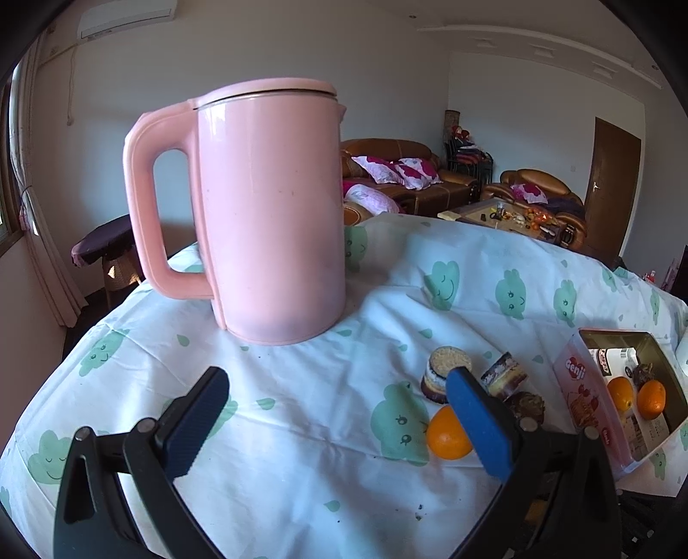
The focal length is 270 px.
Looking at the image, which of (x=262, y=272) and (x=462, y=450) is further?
(x=262, y=272)

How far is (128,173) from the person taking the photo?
0.130m

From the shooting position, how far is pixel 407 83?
2679 mm

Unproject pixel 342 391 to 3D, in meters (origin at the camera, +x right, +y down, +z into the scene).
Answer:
(0.005, 0.073, 0.188)

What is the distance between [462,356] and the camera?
0.177m

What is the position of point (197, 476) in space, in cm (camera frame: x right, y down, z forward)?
(-9.0, 11.8, 12.3)

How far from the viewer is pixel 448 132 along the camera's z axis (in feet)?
11.670

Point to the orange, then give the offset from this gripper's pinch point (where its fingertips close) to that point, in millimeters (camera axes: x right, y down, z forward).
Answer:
(447, 434), offset (67, 50, 1)

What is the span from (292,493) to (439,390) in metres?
0.122

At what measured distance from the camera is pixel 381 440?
0.507ft

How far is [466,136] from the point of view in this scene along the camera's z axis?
329.4 cm

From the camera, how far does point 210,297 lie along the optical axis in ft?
0.731

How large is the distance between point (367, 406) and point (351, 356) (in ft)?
0.168

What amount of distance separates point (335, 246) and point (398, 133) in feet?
11.723

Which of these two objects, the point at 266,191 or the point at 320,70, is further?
the point at 320,70

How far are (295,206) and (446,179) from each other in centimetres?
353.1

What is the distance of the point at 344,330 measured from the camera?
24.5cm

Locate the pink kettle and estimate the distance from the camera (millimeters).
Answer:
(267,215), 174 millimeters

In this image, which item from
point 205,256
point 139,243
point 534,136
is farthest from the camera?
point 534,136
